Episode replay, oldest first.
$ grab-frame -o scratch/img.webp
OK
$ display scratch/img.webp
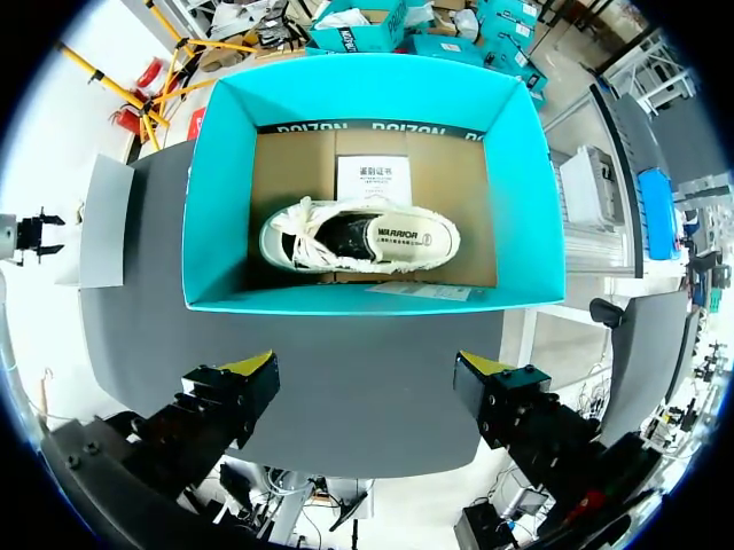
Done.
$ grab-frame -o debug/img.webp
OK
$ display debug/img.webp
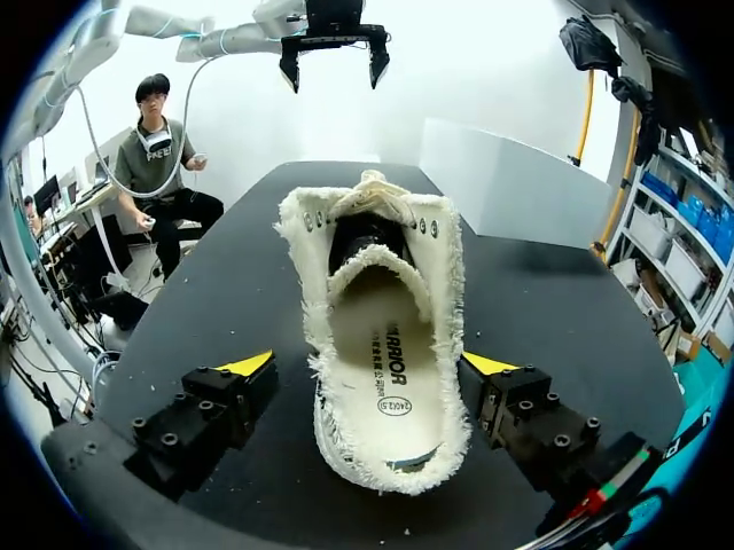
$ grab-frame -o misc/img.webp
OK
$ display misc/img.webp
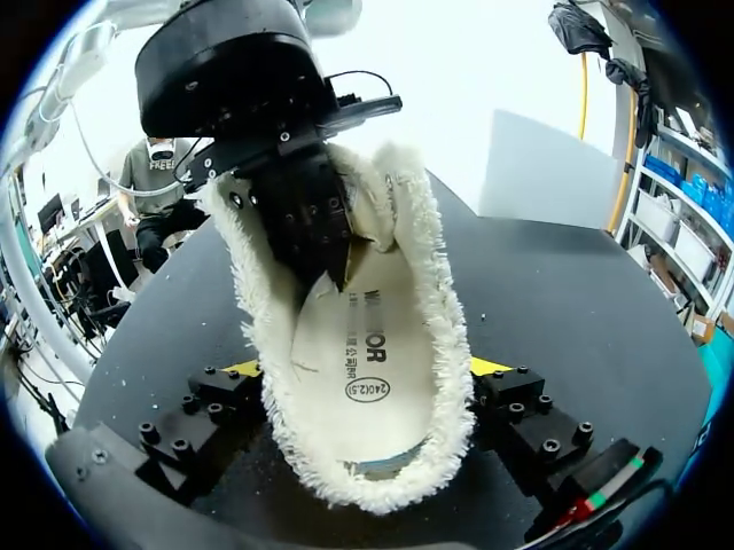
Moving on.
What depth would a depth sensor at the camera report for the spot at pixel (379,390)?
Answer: Around 0.087 metres.
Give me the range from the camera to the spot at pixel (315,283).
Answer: Around 0.143 metres.
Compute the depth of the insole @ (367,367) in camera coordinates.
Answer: Around 0.098 metres.
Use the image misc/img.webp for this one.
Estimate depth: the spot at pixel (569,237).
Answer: Around 0.249 metres.
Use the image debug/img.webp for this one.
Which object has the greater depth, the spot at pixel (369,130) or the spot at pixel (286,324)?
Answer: The spot at pixel (369,130).
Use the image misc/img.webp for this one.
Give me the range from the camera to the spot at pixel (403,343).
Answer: Around 0.106 metres.
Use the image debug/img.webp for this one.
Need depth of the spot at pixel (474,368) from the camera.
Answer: Around 0.087 metres.
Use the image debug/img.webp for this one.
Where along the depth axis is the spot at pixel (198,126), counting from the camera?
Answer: Around 1.141 metres.
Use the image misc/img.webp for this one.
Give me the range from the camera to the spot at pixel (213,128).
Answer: Around 0.089 metres.
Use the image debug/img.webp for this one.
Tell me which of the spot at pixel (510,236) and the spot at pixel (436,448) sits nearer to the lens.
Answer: The spot at pixel (436,448).
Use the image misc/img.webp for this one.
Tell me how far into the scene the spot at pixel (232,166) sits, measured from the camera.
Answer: Around 0.106 metres.
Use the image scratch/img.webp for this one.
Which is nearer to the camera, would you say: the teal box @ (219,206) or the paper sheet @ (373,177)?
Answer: The teal box.
